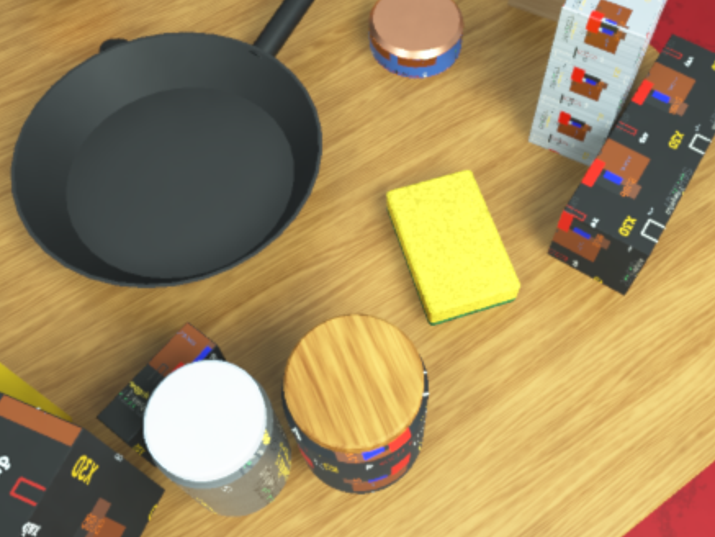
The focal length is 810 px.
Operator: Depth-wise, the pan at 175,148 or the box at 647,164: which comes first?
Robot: the box
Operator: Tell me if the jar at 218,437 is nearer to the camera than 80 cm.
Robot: yes
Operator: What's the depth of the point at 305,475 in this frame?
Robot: 57.2 cm
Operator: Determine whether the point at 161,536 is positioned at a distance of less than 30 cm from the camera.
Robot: no
